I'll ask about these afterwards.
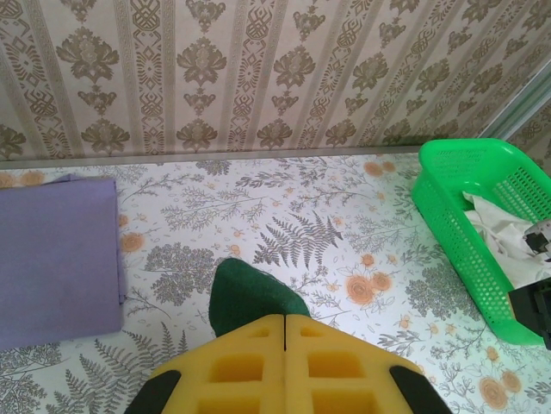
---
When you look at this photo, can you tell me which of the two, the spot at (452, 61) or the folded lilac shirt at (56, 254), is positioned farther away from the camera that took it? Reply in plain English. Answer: Probably the spot at (452, 61).
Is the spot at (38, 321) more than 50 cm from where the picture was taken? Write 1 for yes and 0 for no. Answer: 0
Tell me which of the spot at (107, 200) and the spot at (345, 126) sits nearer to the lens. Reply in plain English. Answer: The spot at (107, 200), by the look of it.
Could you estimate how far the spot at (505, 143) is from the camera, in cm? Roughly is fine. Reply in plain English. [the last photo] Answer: 66 cm, roughly.
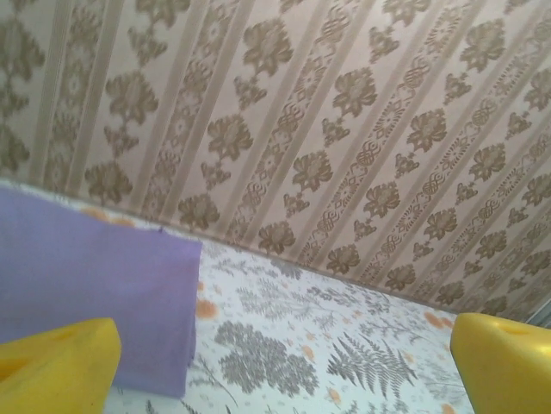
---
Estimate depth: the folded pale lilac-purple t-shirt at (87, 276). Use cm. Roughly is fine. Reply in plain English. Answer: Roughly 35 cm from the viewpoint.
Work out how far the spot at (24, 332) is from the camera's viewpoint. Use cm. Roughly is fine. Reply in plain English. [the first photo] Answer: Around 35 cm.
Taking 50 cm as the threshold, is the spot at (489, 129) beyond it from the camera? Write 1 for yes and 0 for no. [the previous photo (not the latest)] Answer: 1
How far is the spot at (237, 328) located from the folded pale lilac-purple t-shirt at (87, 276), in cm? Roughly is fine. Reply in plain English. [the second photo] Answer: Around 18 cm, point to point.
